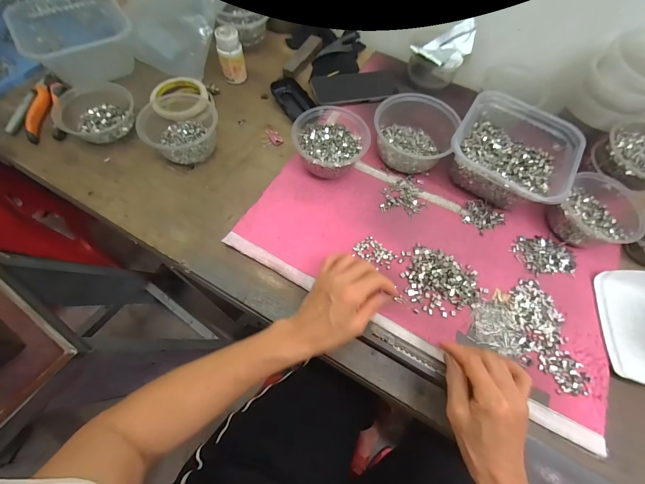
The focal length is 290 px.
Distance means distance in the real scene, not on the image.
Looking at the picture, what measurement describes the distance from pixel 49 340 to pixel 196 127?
0.372 meters

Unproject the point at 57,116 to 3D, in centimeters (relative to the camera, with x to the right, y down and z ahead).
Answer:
(-41.9, -19.9, 45.9)

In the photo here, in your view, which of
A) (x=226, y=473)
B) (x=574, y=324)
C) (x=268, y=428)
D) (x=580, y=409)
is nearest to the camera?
(x=580, y=409)

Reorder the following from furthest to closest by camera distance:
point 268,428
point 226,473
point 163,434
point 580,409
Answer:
point 268,428 > point 226,473 > point 580,409 > point 163,434

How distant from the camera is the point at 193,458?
0.442 metres

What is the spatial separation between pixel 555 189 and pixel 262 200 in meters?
0.422

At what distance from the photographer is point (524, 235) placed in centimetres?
44.7

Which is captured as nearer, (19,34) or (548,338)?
(548,338)

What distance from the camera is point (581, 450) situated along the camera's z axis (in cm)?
34.0

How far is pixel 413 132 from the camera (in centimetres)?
50.6

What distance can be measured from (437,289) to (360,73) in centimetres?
45.9

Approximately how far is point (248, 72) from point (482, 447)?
26.74 inches

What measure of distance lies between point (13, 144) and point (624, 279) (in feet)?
3.113

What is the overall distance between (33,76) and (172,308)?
63.4cm

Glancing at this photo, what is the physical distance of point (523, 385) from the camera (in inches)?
11.93

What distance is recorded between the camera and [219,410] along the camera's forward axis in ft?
1.010

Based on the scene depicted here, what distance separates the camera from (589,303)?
16.00 inches

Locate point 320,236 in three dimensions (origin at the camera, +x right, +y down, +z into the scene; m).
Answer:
(-0.003, -0.007, 0.428)

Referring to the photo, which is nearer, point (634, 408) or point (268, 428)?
point (634, 408)

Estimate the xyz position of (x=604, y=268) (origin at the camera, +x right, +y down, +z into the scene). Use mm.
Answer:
(415, 40, 429)

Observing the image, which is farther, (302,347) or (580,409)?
(580,409)

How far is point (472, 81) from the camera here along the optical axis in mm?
546

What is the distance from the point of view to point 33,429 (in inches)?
15.66
